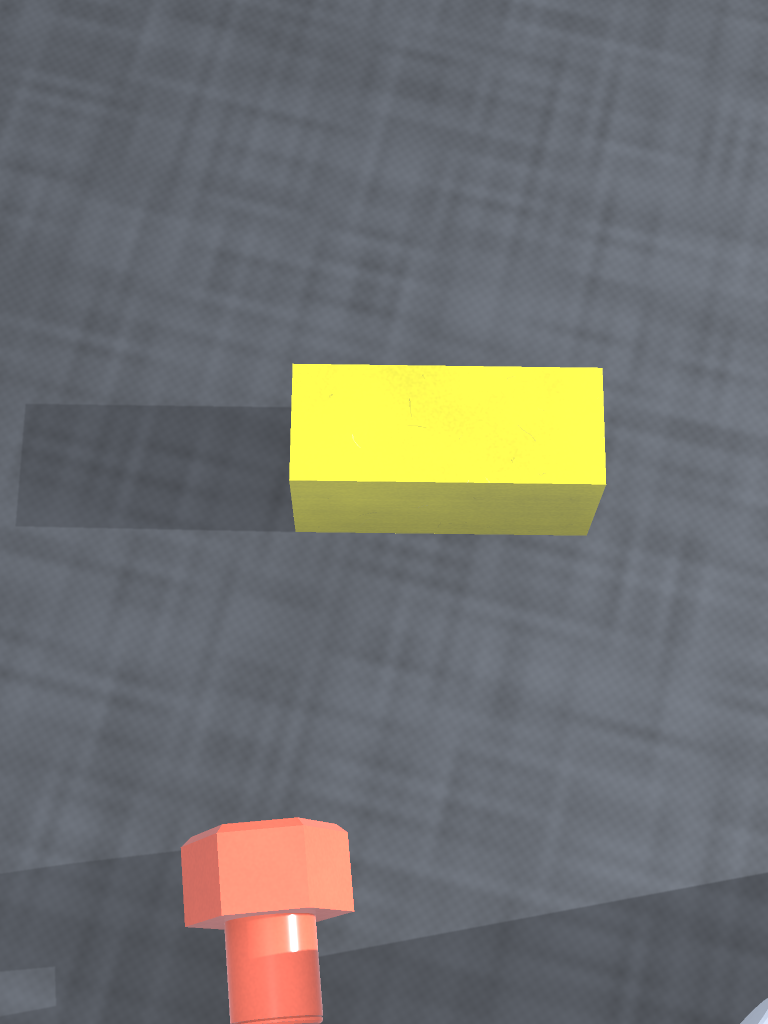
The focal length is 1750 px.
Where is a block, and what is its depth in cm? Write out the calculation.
Location: (446, 449)
Opposite edges: (290, 447), (604, 451)
Size in the image = sqrt((604 - 290)^2 + (451 - 447)^2) = 314 px
True size: about 6.9 cm
Depth = focal length * true size / size in the image = 1750 * 6.9 / 314 = 38.5 cm
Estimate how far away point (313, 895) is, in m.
0.360
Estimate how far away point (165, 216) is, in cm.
44.3
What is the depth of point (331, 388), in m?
0.389
